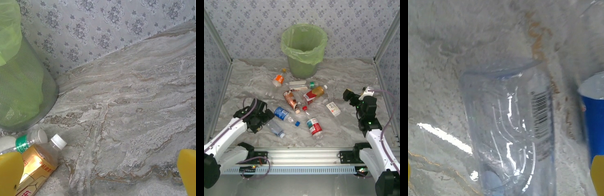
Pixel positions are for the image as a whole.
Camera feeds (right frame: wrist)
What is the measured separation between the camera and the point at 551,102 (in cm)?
16.2

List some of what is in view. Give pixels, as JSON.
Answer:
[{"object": "clear bottle", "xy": [508, 143]}]

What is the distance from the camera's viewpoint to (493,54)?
0.440 feet

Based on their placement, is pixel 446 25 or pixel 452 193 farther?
pixel 452 193

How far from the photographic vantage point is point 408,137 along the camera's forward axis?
13.1cm

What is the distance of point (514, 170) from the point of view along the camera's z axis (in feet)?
0.555

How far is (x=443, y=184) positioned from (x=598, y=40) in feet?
0.592

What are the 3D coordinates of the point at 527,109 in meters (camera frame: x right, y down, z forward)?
(0.018, 0.010, 0.155)

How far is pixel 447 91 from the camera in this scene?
0.430 ft

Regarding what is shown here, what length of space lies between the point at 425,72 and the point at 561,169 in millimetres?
157

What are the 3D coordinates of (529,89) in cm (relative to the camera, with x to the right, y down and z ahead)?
(1.9, -0.7, 15.1)

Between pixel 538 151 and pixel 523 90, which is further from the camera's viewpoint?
pixel 538 151

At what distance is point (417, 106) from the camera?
0.418 ft

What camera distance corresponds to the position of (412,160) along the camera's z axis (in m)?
0.137

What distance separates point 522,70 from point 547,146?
78 millimetres

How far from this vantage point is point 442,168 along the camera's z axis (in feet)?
0.482

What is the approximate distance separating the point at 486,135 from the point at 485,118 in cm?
1.5
